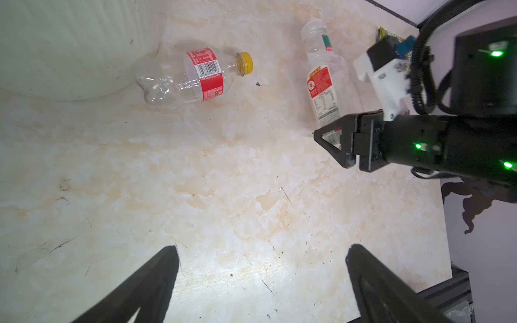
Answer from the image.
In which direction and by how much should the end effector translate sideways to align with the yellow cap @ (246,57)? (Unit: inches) For the yellow cap @ (246,57): 0.7 in left.
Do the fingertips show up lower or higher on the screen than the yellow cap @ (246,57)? The fingertips are lower in the camera image.
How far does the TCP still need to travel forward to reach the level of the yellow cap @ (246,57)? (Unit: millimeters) About 246 mm along the axis.
